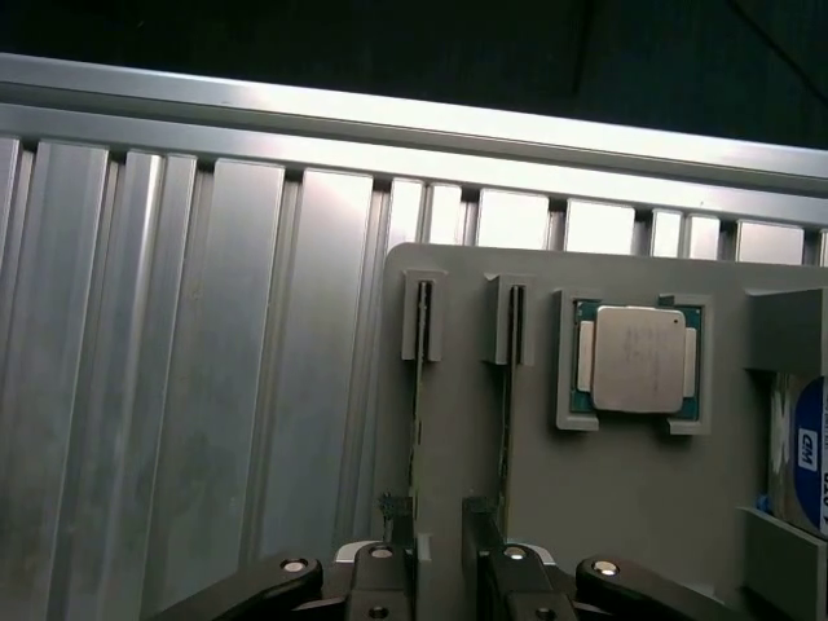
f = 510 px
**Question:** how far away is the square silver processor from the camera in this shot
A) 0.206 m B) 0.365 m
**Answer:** A

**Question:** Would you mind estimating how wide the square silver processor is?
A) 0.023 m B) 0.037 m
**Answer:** B

